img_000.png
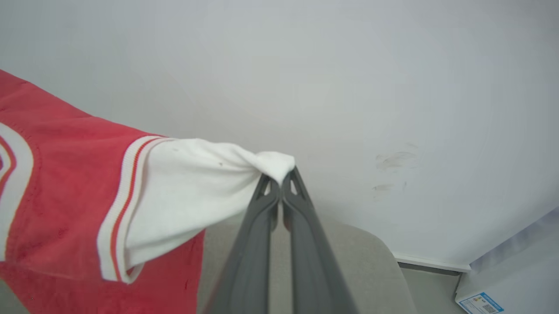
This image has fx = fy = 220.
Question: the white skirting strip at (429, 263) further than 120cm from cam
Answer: No

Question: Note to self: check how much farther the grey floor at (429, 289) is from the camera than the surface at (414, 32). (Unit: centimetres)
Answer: 36.5

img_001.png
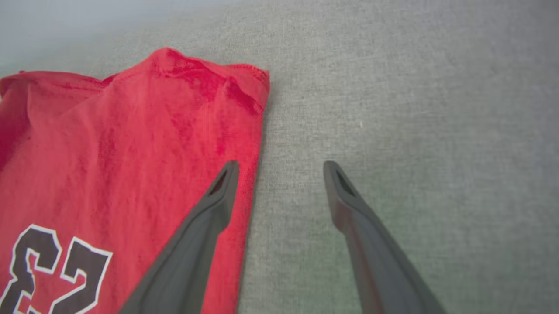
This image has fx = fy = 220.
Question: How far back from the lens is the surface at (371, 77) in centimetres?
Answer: 15.4

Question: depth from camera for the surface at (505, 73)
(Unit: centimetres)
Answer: 13.8

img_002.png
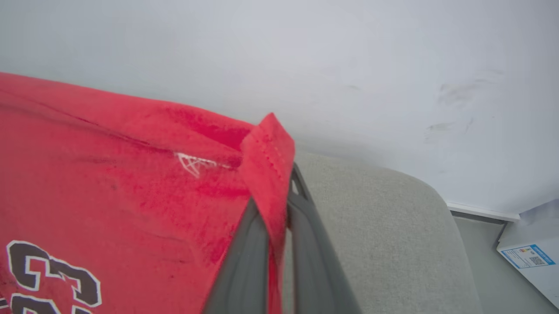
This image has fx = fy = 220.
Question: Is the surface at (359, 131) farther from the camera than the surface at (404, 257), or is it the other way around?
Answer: surface at (359, 131)

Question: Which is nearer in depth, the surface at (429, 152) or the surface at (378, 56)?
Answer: surface at (378, 56)

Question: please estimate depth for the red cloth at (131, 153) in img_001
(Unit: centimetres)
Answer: 16.3

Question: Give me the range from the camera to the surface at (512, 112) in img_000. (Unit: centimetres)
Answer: 42.0

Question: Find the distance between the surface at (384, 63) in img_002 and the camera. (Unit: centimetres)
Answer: 36.7

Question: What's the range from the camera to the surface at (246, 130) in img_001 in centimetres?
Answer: 15.0

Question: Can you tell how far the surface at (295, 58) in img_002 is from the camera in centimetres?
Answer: 38.4

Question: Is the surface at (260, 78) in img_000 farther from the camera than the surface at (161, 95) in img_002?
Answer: No

